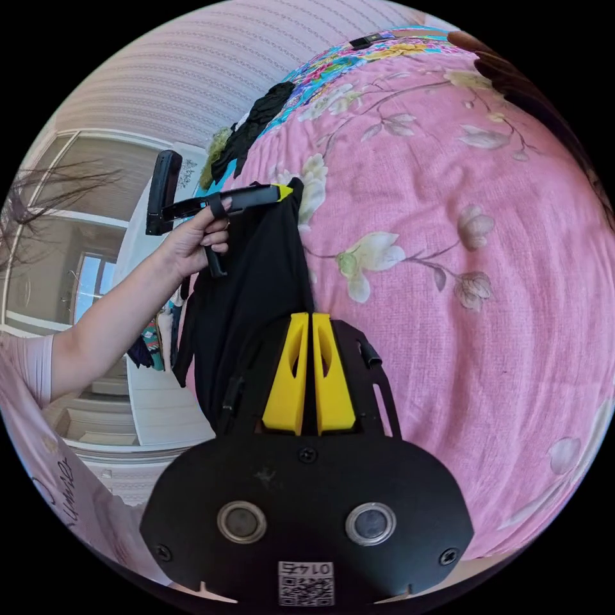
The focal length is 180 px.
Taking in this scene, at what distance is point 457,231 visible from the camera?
95 millimetres

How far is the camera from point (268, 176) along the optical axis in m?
0.304

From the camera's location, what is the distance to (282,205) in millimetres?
217

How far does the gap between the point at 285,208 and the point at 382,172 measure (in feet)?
0.421

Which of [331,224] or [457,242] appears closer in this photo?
[457,242]

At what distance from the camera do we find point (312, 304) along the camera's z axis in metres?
0.172

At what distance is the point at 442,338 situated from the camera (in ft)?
0.324

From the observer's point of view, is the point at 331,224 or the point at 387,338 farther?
the point at 331,224

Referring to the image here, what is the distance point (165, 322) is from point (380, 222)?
1050 mm

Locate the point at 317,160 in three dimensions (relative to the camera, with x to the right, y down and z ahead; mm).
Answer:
(11, -229, 210)

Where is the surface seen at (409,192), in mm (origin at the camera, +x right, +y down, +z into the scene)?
(88, -108, 123)

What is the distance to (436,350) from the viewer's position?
10.1 cm

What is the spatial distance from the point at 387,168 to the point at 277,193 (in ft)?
0.469

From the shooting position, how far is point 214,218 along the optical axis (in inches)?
7.42

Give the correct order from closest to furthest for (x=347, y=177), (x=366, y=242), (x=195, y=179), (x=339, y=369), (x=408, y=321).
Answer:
(x=339, y=369) → (x=408, y=321) → (x=366, y=242) → (x=347, y=177) → (x=195, y=179)

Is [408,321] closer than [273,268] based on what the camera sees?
Yes

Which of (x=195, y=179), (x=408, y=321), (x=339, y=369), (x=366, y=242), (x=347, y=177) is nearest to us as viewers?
(x=339, y=369)

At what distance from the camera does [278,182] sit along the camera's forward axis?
0.912ft

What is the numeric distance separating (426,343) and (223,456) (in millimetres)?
125

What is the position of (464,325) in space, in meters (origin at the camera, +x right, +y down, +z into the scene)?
(0.098, 0.007, 0.090)

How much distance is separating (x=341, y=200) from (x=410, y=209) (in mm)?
81

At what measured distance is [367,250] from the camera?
141 millimetres

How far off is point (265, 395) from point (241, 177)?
1.923 feet
